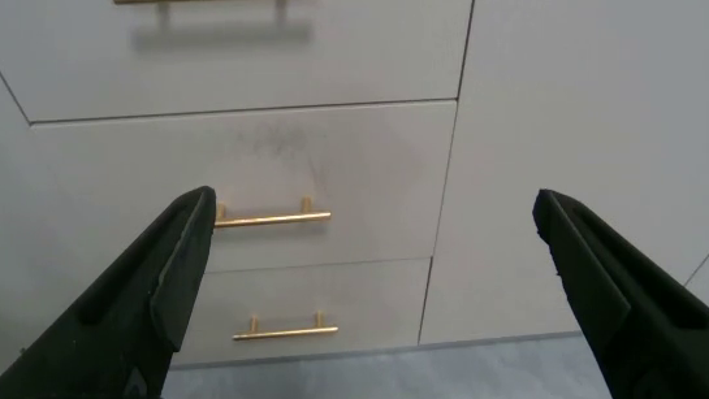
Query: hey which is further back, the surface at (x=152, y=72) or the surface at (x=228, y=215)
Result: surface at (x=228, y=215)
Query: hey which is further back, the surface at (x=163, y=198) or the surface at (x=262, y=99)
Result: surface at (x=163, y=198)
Query: hey which is further back, the surface at (x=549, y=105) or the surface at (x=207, y=17)
Result: surface at (x=549, y=105)
Query: how far away is the surface at (x=610, y=29) from the camera in this shot
[millimeters]
Result: 374
